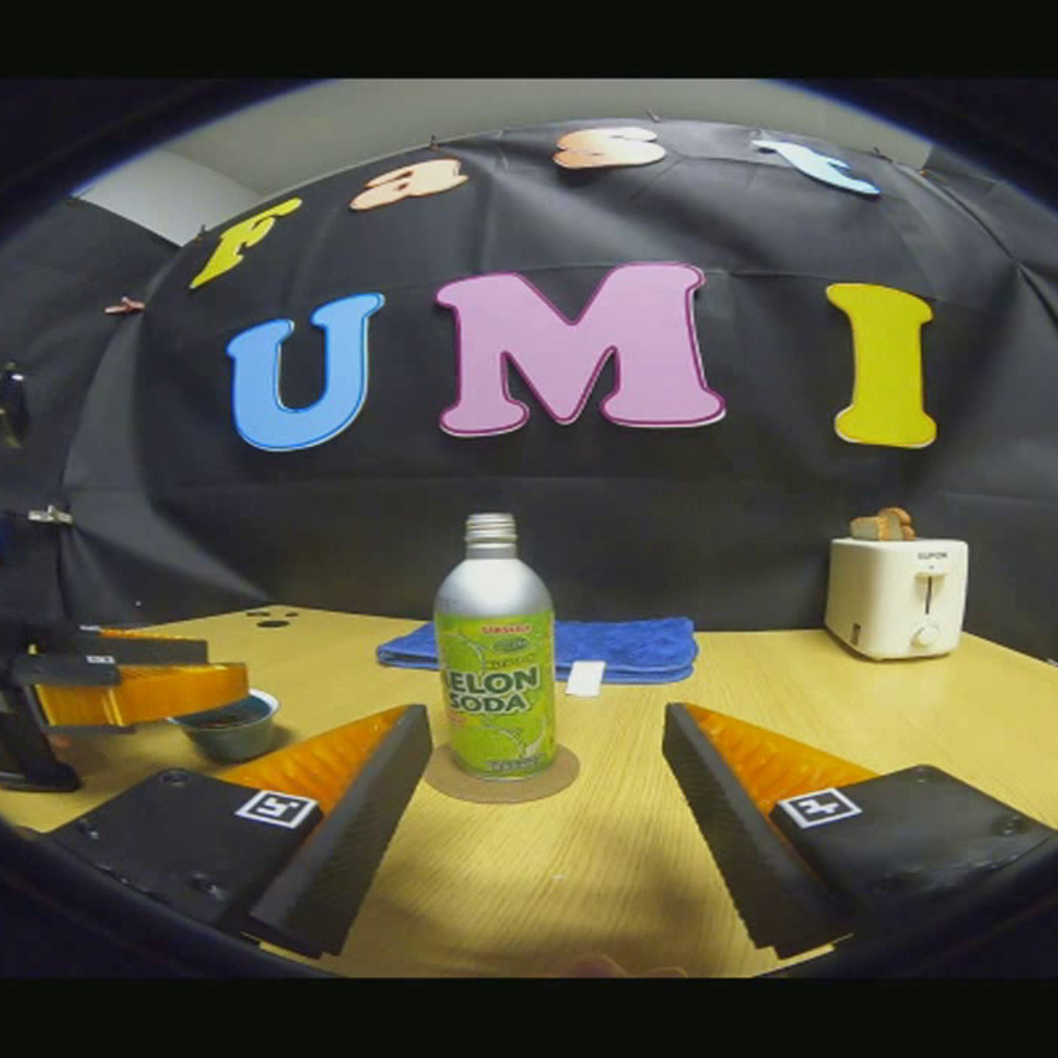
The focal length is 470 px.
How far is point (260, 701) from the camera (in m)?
0.26
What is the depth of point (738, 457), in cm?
54.6
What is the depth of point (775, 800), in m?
0.09
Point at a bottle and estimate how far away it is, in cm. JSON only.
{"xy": [495, 660], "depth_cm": 23.5}
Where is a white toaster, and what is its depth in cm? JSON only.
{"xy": [897, 594], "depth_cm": 37.7}
